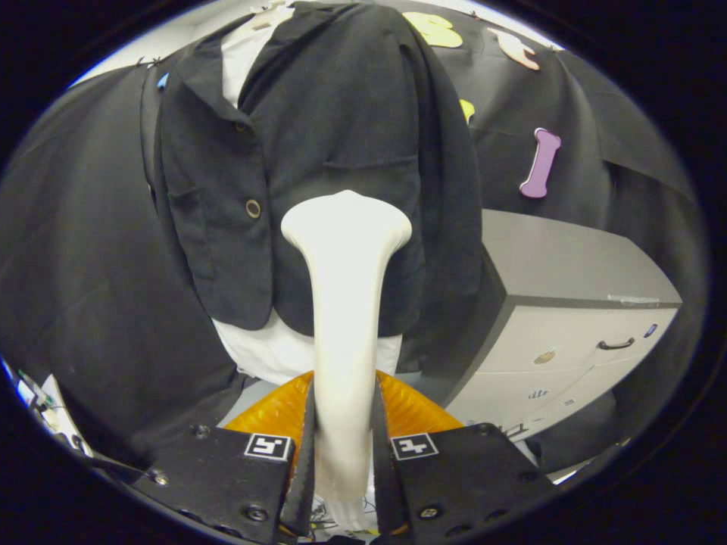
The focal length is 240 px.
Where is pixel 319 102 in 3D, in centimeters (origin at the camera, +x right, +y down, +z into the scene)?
(-4.2, -21.1, 19.6)

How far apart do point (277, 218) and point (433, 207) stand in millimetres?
180

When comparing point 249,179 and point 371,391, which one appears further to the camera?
point 249,179

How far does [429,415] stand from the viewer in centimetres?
8.5

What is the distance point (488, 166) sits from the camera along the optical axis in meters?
0.613

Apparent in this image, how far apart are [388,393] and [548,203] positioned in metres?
0.952

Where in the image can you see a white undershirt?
(269, 352)

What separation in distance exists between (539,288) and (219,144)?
422mm

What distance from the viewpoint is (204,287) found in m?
0.348

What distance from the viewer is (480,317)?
0.295 metres

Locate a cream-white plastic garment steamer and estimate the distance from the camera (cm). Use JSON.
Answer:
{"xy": [344, 303], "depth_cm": 12.7}

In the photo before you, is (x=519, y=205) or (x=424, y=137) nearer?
(x=424, y=137)

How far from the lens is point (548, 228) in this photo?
36.3 cm

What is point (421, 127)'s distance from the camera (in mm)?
220

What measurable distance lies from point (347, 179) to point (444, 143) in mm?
118

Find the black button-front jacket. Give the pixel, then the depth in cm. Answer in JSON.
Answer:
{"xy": [318, 136], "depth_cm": 21.5}

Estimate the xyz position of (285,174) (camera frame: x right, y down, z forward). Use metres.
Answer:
(-0.082, -0.122, 0.233)

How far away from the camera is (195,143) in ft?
0.704

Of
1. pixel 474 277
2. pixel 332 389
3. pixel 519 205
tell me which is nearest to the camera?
pixel 332 389

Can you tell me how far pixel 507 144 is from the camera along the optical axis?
1.821 feet
